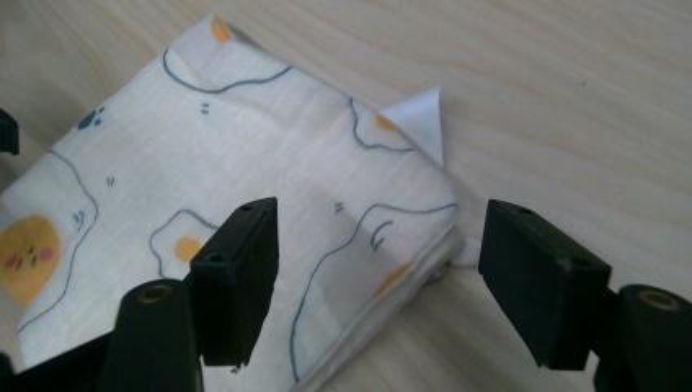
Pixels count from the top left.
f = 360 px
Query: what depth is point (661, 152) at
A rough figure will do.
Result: 130mm
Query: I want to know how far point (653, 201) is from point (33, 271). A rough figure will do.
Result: 238mm
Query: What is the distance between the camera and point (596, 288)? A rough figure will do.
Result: 66mm
